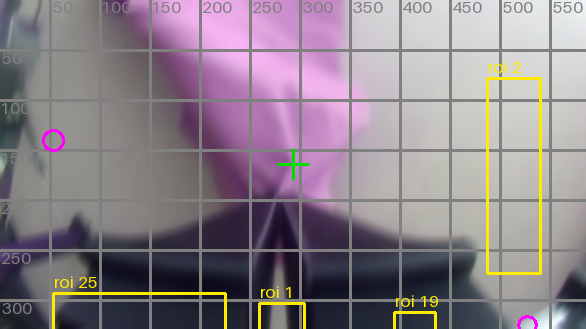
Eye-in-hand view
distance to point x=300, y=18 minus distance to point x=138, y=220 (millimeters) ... -69
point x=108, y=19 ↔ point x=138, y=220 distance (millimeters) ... 220
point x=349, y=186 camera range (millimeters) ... 181
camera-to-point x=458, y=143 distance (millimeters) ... 160
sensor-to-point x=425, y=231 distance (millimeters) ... 171
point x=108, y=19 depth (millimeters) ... 227
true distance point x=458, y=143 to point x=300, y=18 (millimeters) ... 134
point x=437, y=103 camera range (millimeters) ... 161
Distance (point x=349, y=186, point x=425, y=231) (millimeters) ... 63
